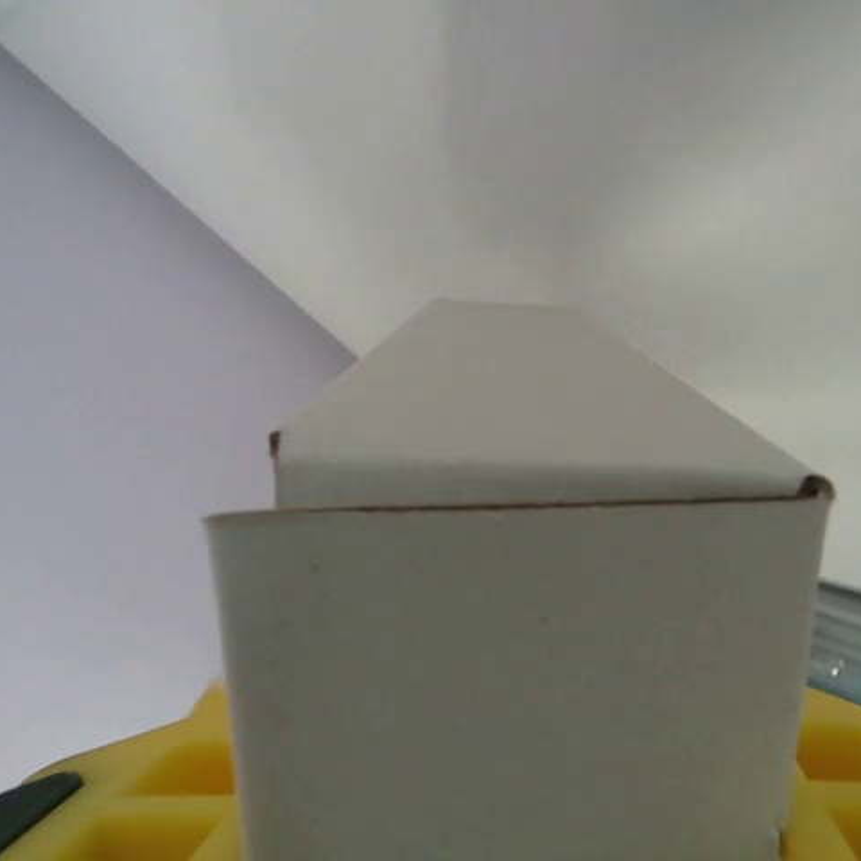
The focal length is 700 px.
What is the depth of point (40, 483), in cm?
65.4
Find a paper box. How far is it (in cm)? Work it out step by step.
Pixel: (519, 666)
Edge pixels: (216, 581), (817, 581)
Span in the image = 817 - 216 = 601 px
Physical span ≈ 4.2 cm
Distance from the camera = focal length · physical span / span in the image = 700 · 4.2 / 601 = 4.9 cm
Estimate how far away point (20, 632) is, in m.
0.66
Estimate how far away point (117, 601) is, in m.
0.69
